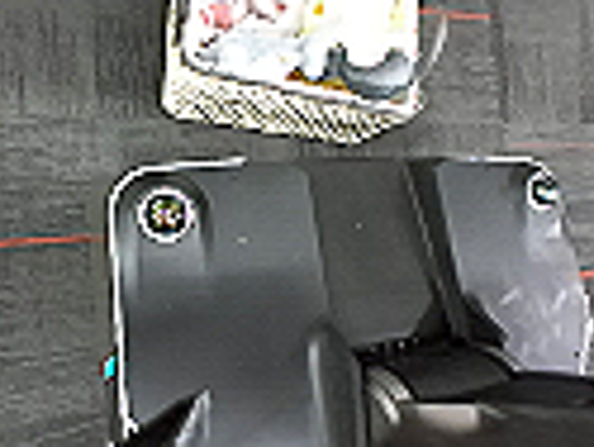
**Question:** Estimate how far from the lens the basket at pixel (x=297, y=64) is.
[A] 1289 mm
[B] 2638 mm
[C] 5401 mm
[D] 629 mm
**Answer:** [D]

**Question:** dist the basket at pixel (x=297, y=64) to point (x=225, y=54)?
[A] 112 mm
[B] 68 mm
**Answer:** [A]

**Question:** Between point (x=182, y=211) and point (x=225, y=54), how much farther out is the latter?
[A] 70 mm
[B] 148 mm
**Answer:** [B]

**Question:** I need to know which is nearer the camera, point (x=558, y=159) or point (x=258, y=87).
[A] point (x=558, y=159)
[B] point (x=258, y=87)
**Answer:** [B]

